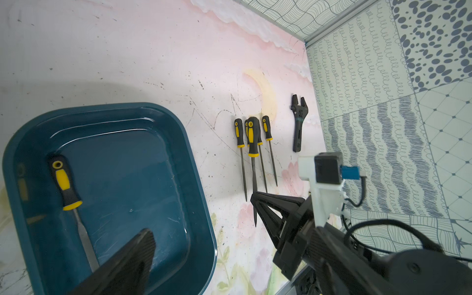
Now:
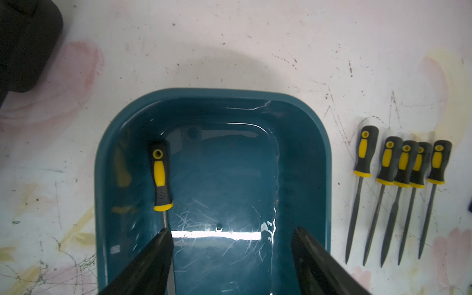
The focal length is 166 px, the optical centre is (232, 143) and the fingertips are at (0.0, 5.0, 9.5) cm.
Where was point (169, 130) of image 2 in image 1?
[64, 145]
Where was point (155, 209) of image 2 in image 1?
[64, 209]
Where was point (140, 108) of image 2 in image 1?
[30, 130]
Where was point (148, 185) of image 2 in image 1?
[54, 194]
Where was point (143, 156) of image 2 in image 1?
[42, 170]
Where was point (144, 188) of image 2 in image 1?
[49, 197]
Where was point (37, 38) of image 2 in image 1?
out of view
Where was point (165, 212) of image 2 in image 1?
[76, 210]
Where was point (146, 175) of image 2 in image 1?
[49, 185]
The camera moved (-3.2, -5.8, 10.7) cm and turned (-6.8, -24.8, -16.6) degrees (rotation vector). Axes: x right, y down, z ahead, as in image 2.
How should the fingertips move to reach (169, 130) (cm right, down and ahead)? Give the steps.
Match in image 1: (64, 145)
Lens distortion: small
Without the rotation = (64, 145) rotated by (6.8, 24.8, 16.6) degrees = (175, 99)
Parallax in y = 99 - 130 = -31 px
Pixels from centre = 99 - 143 = -44 px
Depth = (focal length * move down - pixels from centre * move ahead) / parallax = (166 * (-5.8) - (-44) * 10.7) / (-31) = (-962.8 - (-470.8)) / (-31) = -492 / (-31) = 15.9 cm
Right of the camera = (x - centre x) * depth / focal length = (169 - 232) * 15.9 / 166 = -6.0 cm
Down from the camera = (y - centre y) * depth / focal length = (130 - 143) * 15.9 / 166 = -1.2 cm
From the fingertips = (right, down, depth) - fingertips = (-6.0, -1.2, 15.9) - (0.0, 5.0, 9.5) = (-6.0, -6.2, 6.4) cm
Would closing now pinch that exact spot? no
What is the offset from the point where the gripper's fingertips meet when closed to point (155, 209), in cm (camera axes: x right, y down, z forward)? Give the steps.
Match in image 1: (64, 209)
Lens distortion: small
Without the rotation = (64, 209) rotated by (6.8, 24.8, 16.6) degrees = (166, 146)
Parallax in y = 146 - 209 = -63 px
Pixels from centre = 146 - 143 = 3 px
Depth = (focal length * move down - pixels from centre * move ahead) / parallax = (166 * (-5.8) - 3 * 10.7) / (-63) = (-962.8 - 32.1) / (-63) = -994.9 / (-63) = 15.8 cm
Right of the camera: about -7.4 cm
Down from the camera: about 5.9 cm
From the fingertips = (right, down, depth) - fingertips = (-7.4, 5.9, 15.8) - (0.0, 5.0, 9.5) = (-7.4, 0.9, 6.3) cm
Would closing now pinch that exact spot? no
